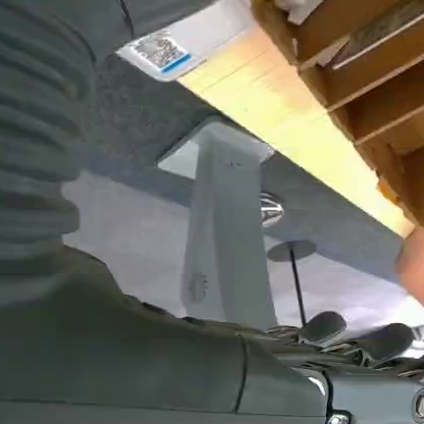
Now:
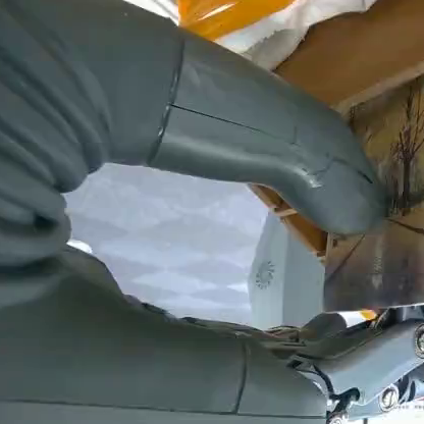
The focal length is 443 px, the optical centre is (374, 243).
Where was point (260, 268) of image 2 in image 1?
[192, 278]
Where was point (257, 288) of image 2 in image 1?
[192, 304]
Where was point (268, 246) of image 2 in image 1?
[196, 259]
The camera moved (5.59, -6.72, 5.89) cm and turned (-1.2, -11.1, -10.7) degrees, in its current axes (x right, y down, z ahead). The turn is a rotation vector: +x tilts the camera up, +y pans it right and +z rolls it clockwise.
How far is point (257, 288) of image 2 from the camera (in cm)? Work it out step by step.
Same point in image 1: (192, 304)
Lens distortion: small
Corrected for the turn = (192, 304) rotated by (1.2, 11.1, 10.7) degrees = (279, 266)
Shift in x = 279 − 257 = 22 px
Pixels from centre = 279 − 374 = -95 px
Depth = (focal length × move right − pixels from centre × move ahead) ÷ shift = (443 × 5.59 − (-95) × 5.89) ÷ 22 = (2476.37 − (-559.55)) ÷ 22 = 3035.92 ÷ 22 = 138.0 cm
